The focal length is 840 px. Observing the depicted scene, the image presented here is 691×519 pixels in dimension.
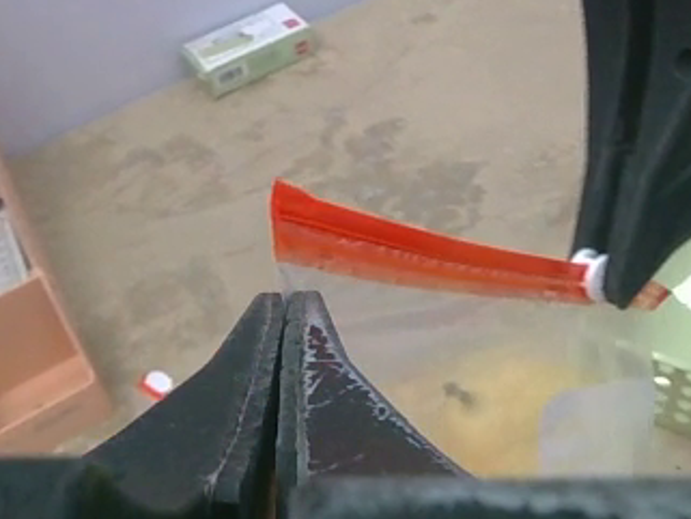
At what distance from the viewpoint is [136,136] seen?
2.478 feet

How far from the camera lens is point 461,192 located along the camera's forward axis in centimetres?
66.3

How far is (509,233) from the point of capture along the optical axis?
0.631 metres

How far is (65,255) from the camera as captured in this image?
26.59 inches

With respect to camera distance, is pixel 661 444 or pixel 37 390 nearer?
pixel 661 444

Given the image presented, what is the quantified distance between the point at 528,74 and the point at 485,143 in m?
0.097

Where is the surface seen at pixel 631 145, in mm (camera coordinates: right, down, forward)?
(93, -37, 270)

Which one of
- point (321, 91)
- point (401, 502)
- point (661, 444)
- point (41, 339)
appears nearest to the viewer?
point (401, 502)

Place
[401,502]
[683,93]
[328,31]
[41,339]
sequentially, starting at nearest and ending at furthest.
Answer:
1. [401,502]
2. [683,93]
3. [41,339]
4. [328,31]

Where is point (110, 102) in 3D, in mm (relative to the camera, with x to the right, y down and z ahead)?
(-226, -151, 790)

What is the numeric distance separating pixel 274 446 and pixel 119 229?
2.055 feet

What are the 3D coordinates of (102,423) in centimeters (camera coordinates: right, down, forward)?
(-16.3, 10.8, 57.2)

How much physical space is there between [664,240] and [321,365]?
200 mm

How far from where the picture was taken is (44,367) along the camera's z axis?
596mm

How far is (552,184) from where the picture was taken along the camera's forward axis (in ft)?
2.158

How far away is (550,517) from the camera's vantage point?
0.109 feet

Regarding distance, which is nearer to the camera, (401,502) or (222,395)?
(401,502)

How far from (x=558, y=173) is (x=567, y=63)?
5.48 inches

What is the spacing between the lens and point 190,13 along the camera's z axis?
77.3 centimetres

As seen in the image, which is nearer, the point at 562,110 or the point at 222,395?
the point at 222,395

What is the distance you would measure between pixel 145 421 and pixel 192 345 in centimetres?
52.2

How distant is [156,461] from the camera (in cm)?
7.8

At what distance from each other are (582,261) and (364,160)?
0.438 m
